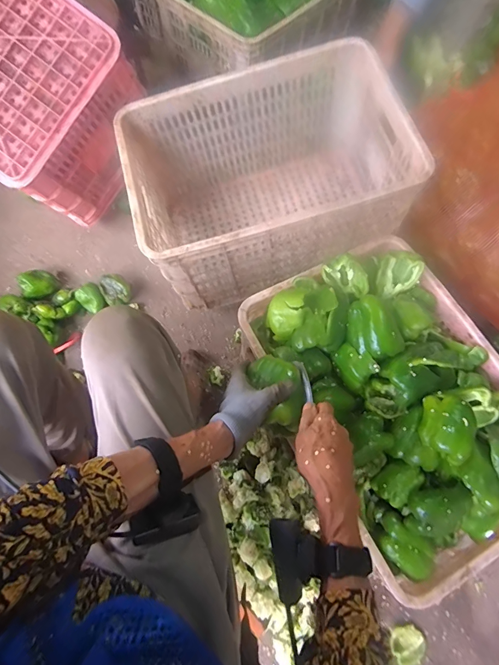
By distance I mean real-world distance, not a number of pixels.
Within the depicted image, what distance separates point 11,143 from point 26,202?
422mm

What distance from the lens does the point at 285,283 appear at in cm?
68.5

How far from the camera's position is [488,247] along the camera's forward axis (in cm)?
81.6

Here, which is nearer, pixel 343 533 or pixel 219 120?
pixel 343 533

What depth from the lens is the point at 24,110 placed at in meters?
0.723

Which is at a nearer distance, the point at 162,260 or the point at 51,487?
the point at 51,487

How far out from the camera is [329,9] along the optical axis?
1119 mm

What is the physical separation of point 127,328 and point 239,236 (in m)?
0.282

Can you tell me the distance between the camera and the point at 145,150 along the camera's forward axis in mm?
855

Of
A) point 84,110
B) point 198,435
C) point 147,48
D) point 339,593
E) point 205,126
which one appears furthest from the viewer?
point 147,48

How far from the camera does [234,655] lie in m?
0.385

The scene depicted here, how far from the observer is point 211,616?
384 millimetres

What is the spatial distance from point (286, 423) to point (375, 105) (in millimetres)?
645

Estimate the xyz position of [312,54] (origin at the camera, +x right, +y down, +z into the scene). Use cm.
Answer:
(13.0, -57.6, 77.1)

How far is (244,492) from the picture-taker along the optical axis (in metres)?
0.771

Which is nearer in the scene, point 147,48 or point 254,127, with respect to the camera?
point 254,127

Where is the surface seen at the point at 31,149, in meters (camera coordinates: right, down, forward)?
(-0.420, -0.354, 0.721)

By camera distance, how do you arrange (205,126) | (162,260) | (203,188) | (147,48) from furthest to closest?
(147,48) → (203,188) → (205,126) → (162,260)

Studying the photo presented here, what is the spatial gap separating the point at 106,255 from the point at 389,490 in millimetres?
906

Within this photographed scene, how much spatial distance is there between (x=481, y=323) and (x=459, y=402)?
591 millimetres

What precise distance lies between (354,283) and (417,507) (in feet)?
1.229

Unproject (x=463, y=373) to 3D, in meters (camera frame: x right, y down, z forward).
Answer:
(0.362, 0.070, 0.635)

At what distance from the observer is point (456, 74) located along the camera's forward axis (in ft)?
4.490
